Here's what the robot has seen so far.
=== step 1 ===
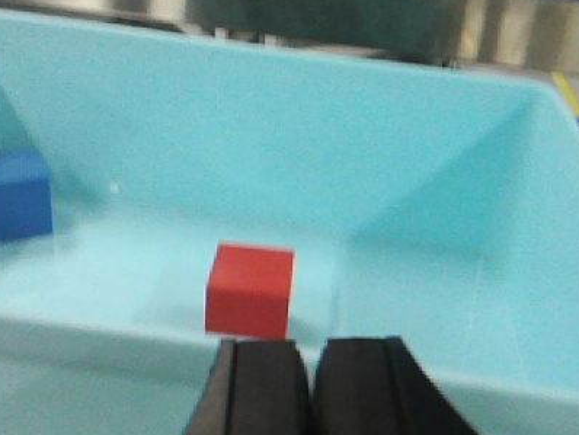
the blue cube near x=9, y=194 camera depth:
14.3 inches
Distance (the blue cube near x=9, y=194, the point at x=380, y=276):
7.6 inches
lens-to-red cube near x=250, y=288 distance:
11.8 inches
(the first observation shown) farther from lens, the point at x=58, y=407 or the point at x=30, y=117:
The point at x=30, y=117
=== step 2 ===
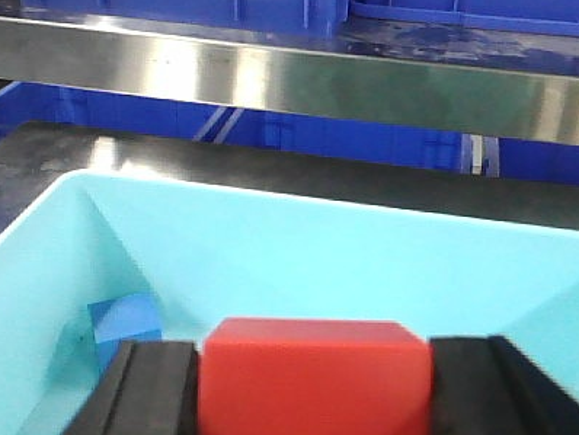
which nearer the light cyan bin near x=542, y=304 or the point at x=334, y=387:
The point at x=334, y=387
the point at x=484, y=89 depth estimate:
22.4 inches
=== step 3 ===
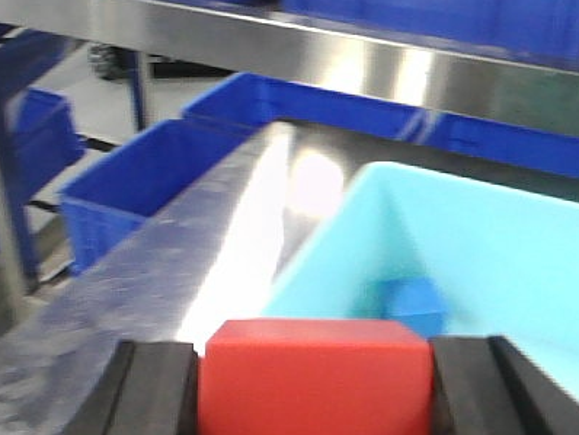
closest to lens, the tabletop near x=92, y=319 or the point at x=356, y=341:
The point at x=356, y=341
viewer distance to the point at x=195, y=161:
51.5 inches
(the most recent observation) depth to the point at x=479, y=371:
3.9 inches
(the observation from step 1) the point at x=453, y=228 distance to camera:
16.0 inches
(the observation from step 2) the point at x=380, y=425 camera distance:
4.0 inches
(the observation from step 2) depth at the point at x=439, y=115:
23.2 inches
